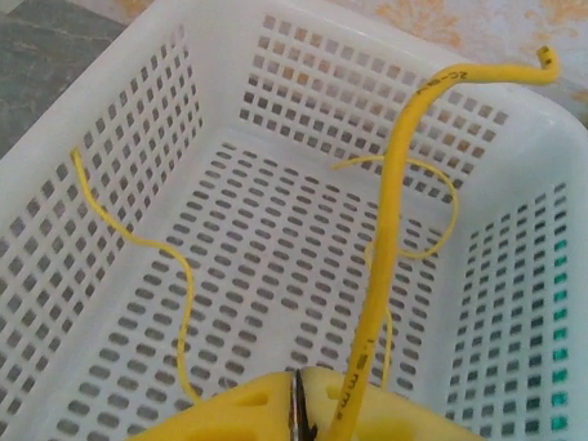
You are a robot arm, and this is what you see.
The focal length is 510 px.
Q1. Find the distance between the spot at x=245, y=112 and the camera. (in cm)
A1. I'd say 36 cm.

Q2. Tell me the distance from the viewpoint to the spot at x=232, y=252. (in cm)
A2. That's 32 cm.

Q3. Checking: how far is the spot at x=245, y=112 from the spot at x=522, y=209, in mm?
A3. Around 195 mm, point to point.

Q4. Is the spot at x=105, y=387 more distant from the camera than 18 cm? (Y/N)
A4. Y

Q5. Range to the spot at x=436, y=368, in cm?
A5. 30 cm.

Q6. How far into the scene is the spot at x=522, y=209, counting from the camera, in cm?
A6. Around 31 cm.

